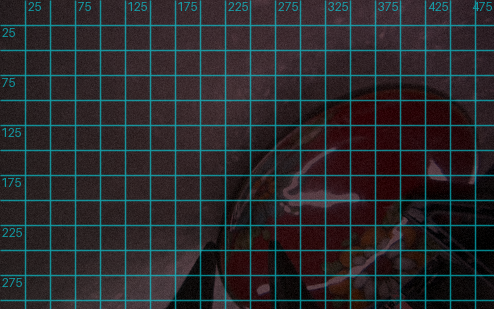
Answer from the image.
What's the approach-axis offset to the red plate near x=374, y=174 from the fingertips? 1.4 inches
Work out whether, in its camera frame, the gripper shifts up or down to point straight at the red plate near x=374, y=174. up
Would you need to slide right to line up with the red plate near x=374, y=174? yes
